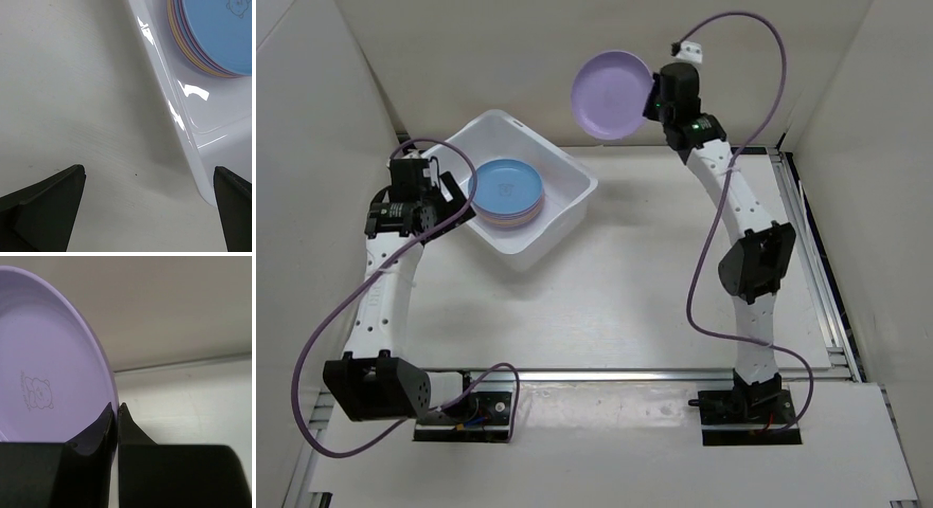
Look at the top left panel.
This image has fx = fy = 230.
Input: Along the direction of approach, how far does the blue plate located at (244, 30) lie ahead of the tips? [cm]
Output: 24.1 cm.
